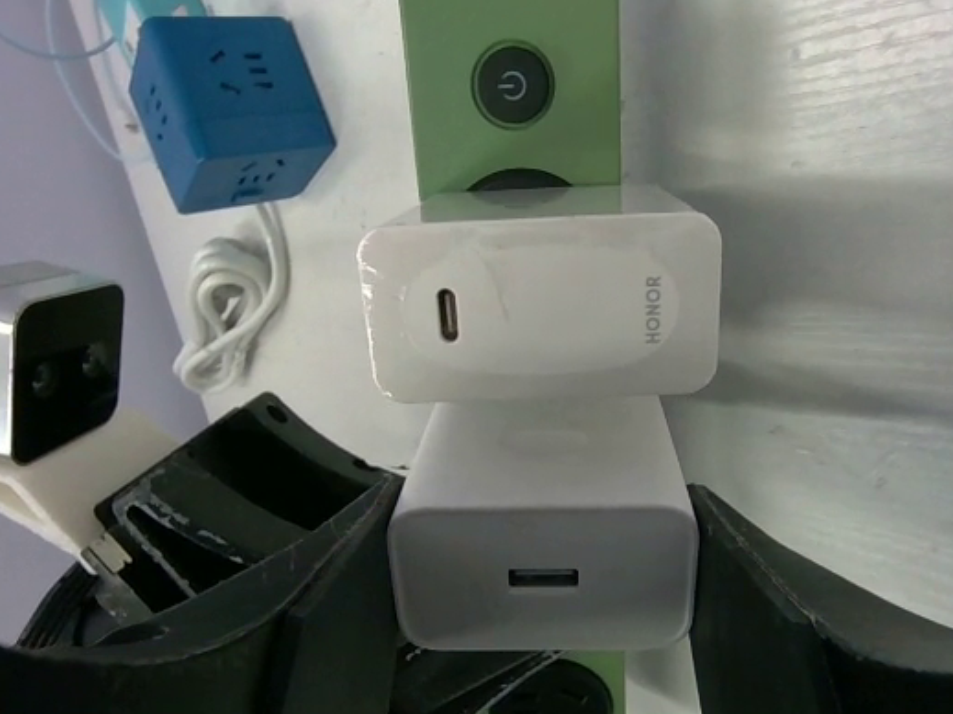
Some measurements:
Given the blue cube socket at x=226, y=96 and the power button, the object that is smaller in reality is the power button.
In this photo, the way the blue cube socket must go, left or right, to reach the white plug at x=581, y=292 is right.
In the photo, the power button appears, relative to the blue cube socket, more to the right.
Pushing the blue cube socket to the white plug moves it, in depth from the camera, closer
